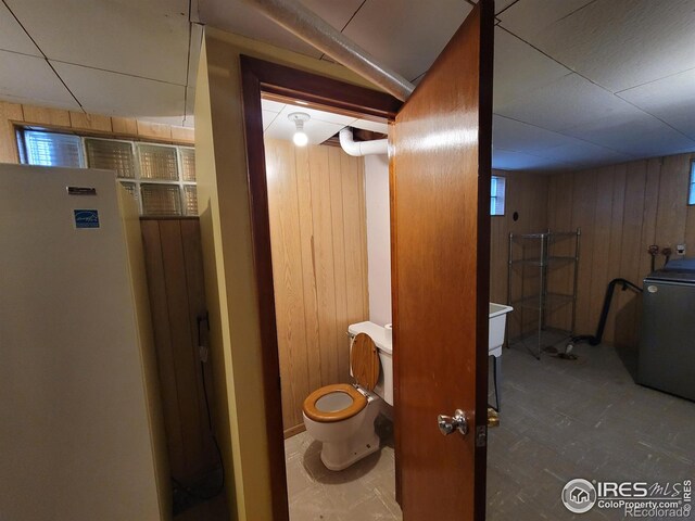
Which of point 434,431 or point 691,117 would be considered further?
point 691,117

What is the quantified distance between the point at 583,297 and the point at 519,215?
1.43m

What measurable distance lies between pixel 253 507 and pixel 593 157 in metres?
4.08

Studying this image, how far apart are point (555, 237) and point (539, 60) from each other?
139 inches

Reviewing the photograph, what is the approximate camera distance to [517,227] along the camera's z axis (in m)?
3.56

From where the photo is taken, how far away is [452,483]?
89 cm

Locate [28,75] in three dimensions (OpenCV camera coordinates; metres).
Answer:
(-1.29, -0.75, 1.10)

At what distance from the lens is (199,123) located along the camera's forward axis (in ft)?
4.11

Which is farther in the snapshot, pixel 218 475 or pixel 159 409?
pixel 218 475

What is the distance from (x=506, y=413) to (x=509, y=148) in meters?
2.28

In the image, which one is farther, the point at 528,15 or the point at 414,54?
the point at 414,54

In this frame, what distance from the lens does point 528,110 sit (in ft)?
5.32

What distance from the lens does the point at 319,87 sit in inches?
41.6

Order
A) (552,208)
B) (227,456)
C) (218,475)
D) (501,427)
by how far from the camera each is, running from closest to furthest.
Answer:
(227,456) < (218,475) < (501,427) < (552,208)

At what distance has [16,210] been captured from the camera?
0.79m

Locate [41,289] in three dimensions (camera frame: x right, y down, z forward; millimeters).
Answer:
(-925, 87, 820)

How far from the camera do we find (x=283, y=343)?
2.05 metres

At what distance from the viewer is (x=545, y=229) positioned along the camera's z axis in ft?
12.8

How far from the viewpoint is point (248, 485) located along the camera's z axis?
3.38 ft

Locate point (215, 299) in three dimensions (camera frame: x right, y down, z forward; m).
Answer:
(-0.61, 0.18, 1.25)

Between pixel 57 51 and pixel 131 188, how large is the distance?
2.63 feet

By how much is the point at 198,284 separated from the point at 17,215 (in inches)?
36.6

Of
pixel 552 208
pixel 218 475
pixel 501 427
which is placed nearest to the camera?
pixel 218 475
